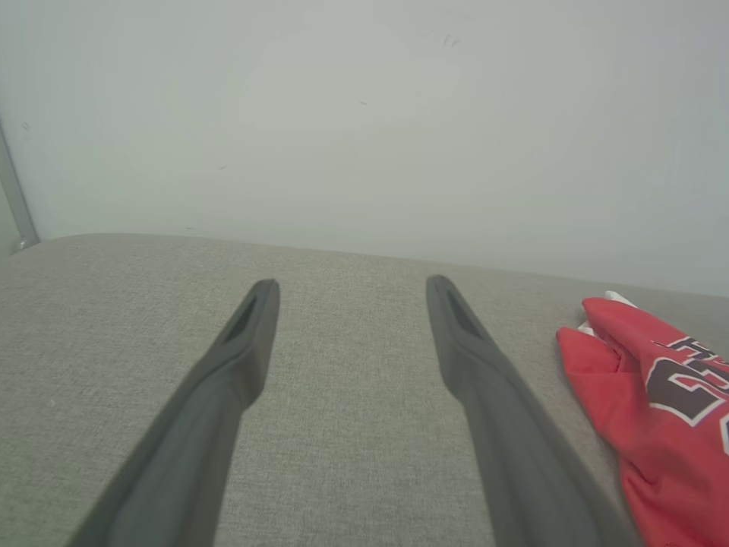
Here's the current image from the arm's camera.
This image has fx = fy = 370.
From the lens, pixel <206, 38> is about 483 mm away.
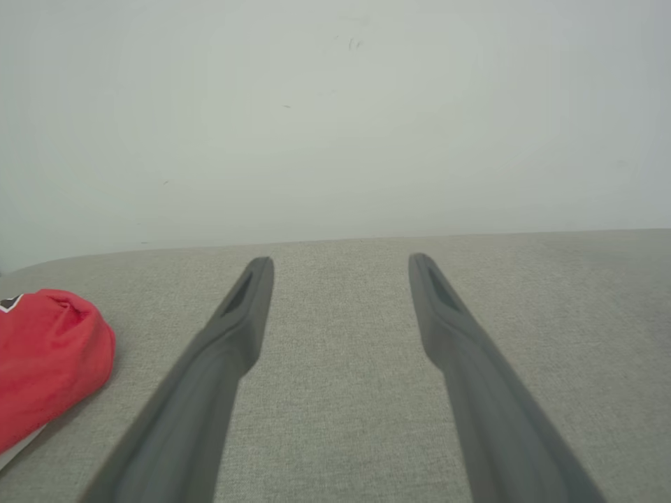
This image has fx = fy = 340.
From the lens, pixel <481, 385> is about 63 mm away.
